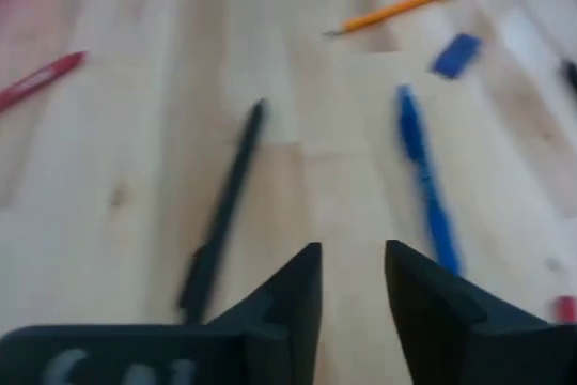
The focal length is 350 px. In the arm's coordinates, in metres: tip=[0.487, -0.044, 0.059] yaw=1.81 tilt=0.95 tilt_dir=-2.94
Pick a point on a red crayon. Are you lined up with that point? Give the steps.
Red crayon: at (51, 73)
Where the gripper would land if it went straight down: (336, 308)
Error right in the picture ≈ -0.180 m
Error up in the picture ≈ 0.142 m
Picture right, in the arm's axes = (cos(yaw), sin(yaw)) = (cos(1.81), sin(1.81)) = (-0.237, 0.972)
Picture up, in the arm's axes = (-sin(yaw), cos(yaw)) = (-0.972, -0.237)
Move = error right × picture right + error up × picture up = -0.180 × (-0.237, 0.972) + 0.142 × (-0.972, -0.237) = (-0.095, -0.209) m
Target = tip + move = (0.487, -0.044) + (-0.095, -0.209) = (0.392, -0.253) m
Distance to move = √((-0.095)² + (-0.209)²) = 0.230 m
Lined up (within 0.02 m)? 0.230 ≥ 0.02, so no
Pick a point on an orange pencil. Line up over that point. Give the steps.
Orange pencil: at (360, 21)
Where the gripper would land if it went straight down: (336, 308)
Error right in the picture ≈ 0.022 m
Error up in the picture ≈ 0.211 m
Picture right, in the arm's axes = (cos(yaw), sin(yaw)) = (cos(1.81), sin(1.81)) = (-0.237, 0.972)
Picture up, in the arm's axes = (-sin(yaw), cos(yaw)) = (-0.972, -0.237)
Move = error right × picture right + error up × picture up = 0.022 × (-0.237, 0.972) + 0.211 × (-0.972, -0.237) = (-0.210, -0.029) m
Target = tip + move = (0.487, -0.044) + (-0.210, -0.029) = (0.277, -0.073) m
Distance to move = √((-0.210)² + (-0.029)²) = 0.212 m
Lined up to begin with (within 0.02 m)? 0.212 ≥ 0.02, so no
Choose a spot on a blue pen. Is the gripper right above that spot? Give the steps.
Blue pen: at (419, 154)
Where the gripper would land if it went straight down: (336, 308)
Error right in the picture ≈ 0.048 m
Error up in the picture ≈ 0.085 m
Picture right, in the arm's axes = (cos(yaw), sin(yaw)) = (cos(1.81), sin(1.81)) = (-0.237, 0.972)
Picture up, in the arm's axes = (-sin(yaw), cos(yaw)) = (-0.972, -0.237)
Move = error right × picture right + error up × picture up = 0.048 × (-0.237, 0.972) + 0.085 × (-0.972, -0.237) = (-0.094, 0.027) m
Target = tip + move = (0.487, -0.044) + (-0.094, 0.027) = (0.393, -0.017) m
Distance to move = √((-0.094)² + 0.027²) = 0.098 m
Lined up (within 0.02 m)? 0.098 ≥ 0.02, so no
